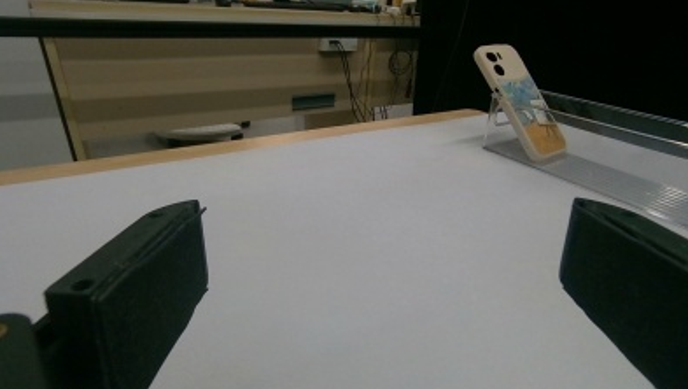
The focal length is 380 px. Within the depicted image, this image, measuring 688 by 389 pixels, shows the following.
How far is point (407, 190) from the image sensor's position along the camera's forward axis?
1.272 ft

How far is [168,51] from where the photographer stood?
129.1 centimetres

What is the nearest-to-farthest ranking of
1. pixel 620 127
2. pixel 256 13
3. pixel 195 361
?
pixel 195 361 < pixel 620 127 < pixel 256 13

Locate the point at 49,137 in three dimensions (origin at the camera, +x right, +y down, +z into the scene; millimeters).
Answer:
(-939, -182, 1197)

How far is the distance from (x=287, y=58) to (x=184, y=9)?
1.383 ft

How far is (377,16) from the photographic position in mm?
1557

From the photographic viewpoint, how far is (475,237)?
1.035ft

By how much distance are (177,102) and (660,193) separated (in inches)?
55.38

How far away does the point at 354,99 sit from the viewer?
177.4 cm

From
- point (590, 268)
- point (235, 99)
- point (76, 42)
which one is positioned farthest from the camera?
point (235, 99)

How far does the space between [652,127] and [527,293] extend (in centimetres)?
30.6

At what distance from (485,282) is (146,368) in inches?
9.38

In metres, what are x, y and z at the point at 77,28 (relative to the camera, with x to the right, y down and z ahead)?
(-0.628, -0.391, 0.883)

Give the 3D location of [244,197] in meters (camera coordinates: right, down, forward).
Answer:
(-0.093, 0.002, 0.355)

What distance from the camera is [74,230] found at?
0.291m

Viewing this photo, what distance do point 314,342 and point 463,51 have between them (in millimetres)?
1424

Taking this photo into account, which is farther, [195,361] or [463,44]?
[463,44]

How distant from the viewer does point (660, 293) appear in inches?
2.75

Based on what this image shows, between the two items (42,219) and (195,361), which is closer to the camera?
(195,361)

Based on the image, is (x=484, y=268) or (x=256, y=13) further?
(x=256, y=13)

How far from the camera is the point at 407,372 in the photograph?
0.643 ft

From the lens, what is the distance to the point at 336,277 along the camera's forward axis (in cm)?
25.9

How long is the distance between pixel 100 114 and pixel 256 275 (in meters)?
1.309
